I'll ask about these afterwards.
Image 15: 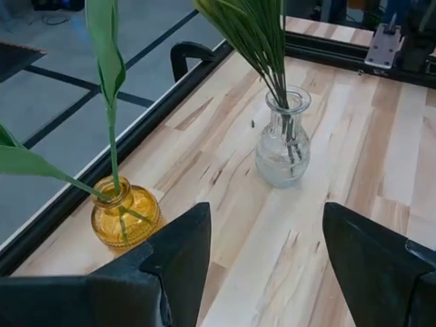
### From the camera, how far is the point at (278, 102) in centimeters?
Around 33.3 centimeters.

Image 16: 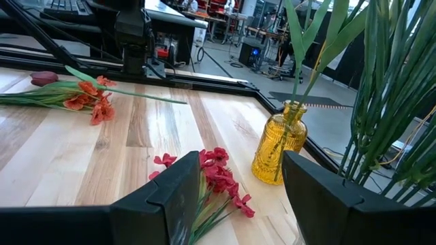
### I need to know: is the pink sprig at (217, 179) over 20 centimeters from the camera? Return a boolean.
True

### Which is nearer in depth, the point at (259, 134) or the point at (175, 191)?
The point at (175, 191).

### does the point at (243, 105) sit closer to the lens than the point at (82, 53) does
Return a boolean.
True

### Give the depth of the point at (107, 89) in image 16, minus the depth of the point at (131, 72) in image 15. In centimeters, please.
-179.0 centimeters.

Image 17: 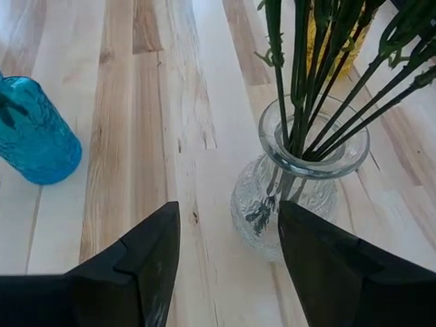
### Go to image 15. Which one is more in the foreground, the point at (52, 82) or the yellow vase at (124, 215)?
The yellow vase at (124, 215).

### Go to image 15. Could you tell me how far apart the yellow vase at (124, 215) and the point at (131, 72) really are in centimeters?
Around 215.5 centimeters.

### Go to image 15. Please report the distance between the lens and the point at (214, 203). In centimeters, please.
Around 39.9 centimeters.

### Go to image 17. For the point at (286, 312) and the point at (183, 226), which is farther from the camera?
The point at (183, 226).

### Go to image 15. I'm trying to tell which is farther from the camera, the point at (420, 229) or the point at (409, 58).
The point at (409, 58).

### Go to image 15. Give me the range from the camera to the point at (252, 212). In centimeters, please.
Around 38.3 centimeters.

